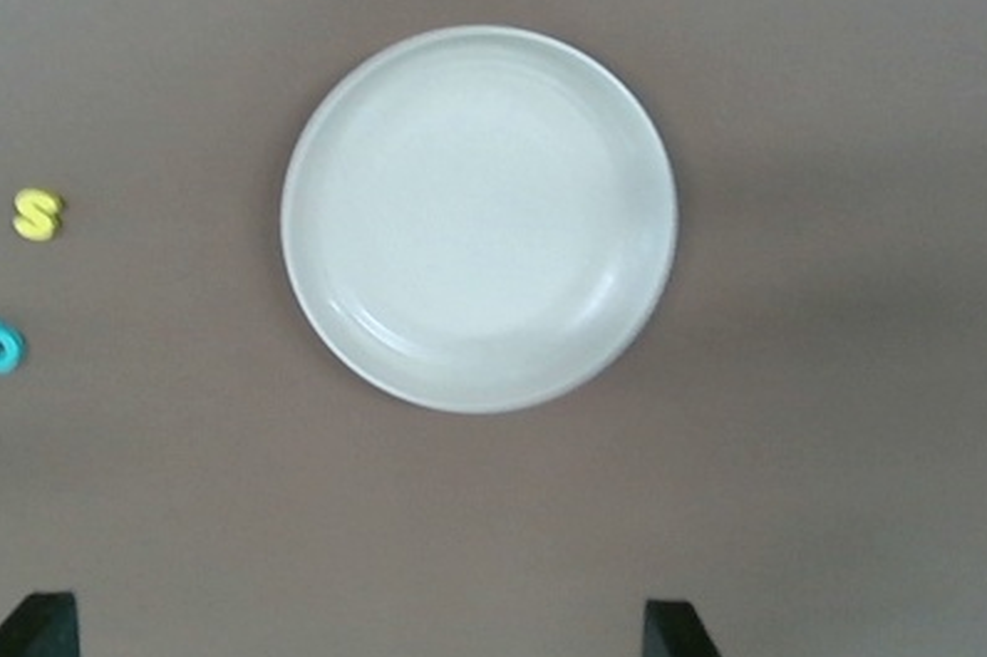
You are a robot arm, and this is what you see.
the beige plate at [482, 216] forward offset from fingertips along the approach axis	34.5 centimetres.
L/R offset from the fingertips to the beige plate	4.0 centimetres to the right.
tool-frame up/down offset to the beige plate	4.9 centimetres up.
